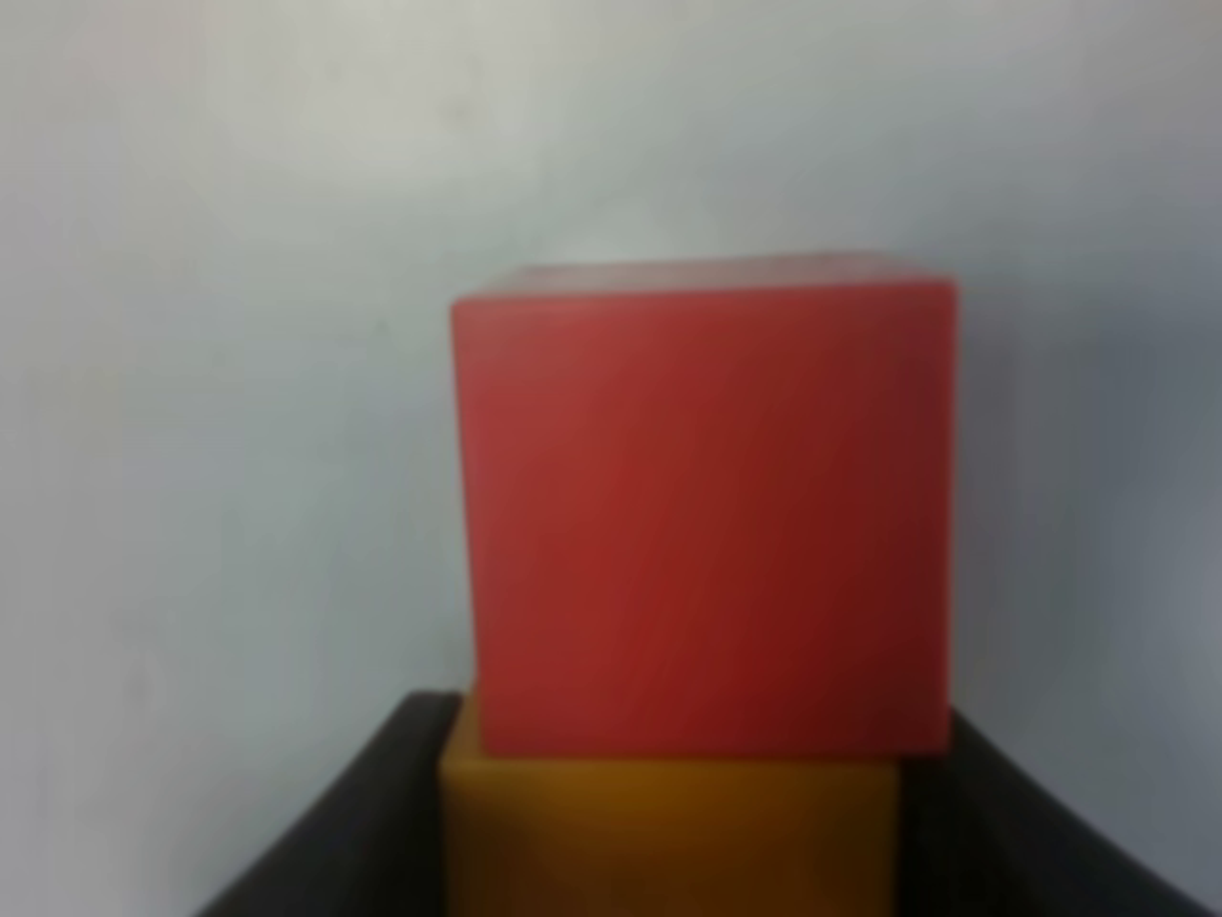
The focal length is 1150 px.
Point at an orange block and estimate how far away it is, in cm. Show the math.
Position in the image: (669, 831)
Endpoints: (443, 807), (896, 807)
Span in the image = 896 - 443 = 453 px
Actual span: about 3.9 cm
Depth = focal length * actual span / span in the image = 1150 * 3.9 / 453 = 9.9 cm
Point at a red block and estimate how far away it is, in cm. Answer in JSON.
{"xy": [707, 554], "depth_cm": 9.2}
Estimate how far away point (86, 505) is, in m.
0.130
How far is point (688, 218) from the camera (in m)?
0.124
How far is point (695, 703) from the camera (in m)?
0.096
